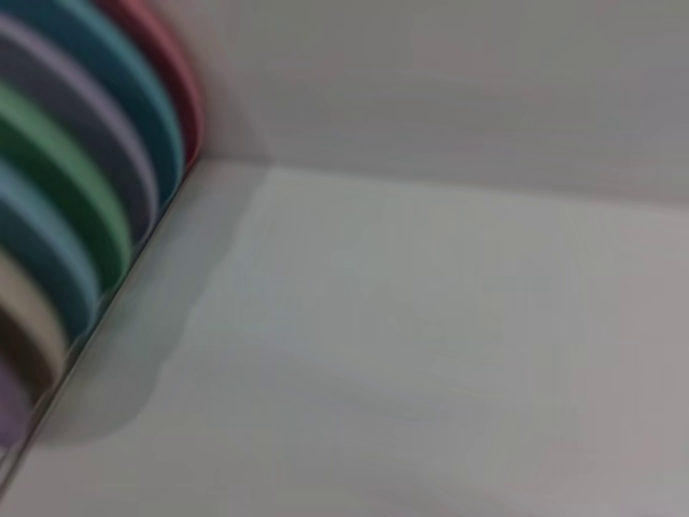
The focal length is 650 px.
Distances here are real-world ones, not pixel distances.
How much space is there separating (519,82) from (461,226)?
0.093 meters

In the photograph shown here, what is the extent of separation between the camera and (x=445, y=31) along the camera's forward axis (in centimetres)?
36.2

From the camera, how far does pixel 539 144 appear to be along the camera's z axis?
0.403m

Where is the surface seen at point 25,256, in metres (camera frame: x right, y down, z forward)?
(-0.162, -0.002, 0.326)

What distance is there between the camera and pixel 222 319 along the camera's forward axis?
0.410m

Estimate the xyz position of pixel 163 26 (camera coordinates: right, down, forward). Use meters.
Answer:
(-0.116, -0.144, 0.405)

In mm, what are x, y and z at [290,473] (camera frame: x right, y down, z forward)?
(-32, 110, 337)

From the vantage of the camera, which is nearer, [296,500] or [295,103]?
[296,500]

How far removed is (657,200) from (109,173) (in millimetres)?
317

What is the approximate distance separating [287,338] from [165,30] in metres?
0.205

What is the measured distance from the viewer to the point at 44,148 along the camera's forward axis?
0.325 meters

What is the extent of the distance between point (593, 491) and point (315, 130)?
282 mm

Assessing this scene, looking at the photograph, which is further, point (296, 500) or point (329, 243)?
point (329, 243)

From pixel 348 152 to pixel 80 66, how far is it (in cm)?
17.9

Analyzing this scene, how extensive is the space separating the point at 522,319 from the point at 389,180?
0.469 feet

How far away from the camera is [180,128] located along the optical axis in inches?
16.47

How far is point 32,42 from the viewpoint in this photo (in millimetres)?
332

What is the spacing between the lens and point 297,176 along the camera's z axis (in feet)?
1.564

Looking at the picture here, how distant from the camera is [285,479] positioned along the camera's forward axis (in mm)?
335

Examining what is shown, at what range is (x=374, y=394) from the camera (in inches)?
13.91
